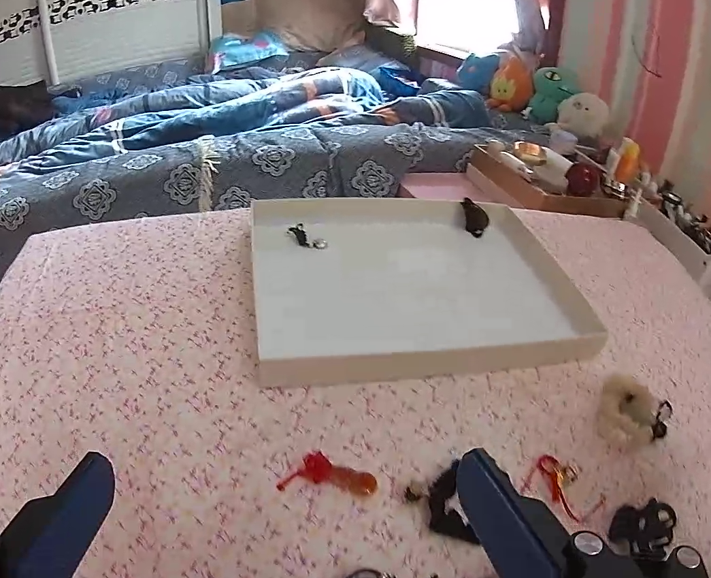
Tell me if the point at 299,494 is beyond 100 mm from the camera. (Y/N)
Y.
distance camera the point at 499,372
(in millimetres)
347 mm.
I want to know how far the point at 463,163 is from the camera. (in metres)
0.903 m.
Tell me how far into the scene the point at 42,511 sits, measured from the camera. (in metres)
0.060 m.
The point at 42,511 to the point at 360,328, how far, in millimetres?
315 mm.
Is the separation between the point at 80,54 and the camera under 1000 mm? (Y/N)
N.
